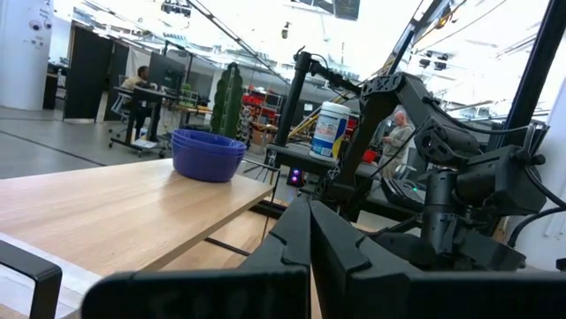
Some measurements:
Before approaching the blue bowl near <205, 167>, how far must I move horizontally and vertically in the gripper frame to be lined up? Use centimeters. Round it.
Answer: Left by 13 cm, then down by 10 cm.
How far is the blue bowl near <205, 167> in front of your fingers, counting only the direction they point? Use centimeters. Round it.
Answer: About 31 cm.
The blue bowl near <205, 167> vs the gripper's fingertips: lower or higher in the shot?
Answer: Higher.
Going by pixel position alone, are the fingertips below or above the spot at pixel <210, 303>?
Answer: Above.
